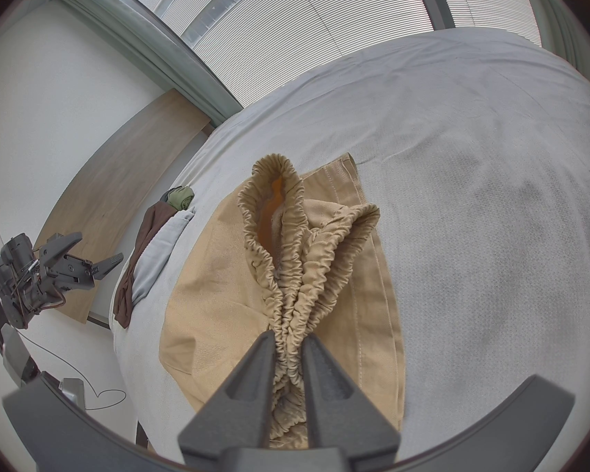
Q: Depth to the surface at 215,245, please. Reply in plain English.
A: Estimated at 169 millimetres.
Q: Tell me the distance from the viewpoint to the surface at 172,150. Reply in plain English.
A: Roughly 910 millimetres from the viewpoint.
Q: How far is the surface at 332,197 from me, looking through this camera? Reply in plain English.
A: It's roughly 169 millimetres from the lens.
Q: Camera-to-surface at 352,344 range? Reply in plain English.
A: Approximately 101 millimetres.
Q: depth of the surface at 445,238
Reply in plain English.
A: Depth: 102 millimetres.
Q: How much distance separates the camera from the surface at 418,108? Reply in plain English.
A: That's 175 millimetres.
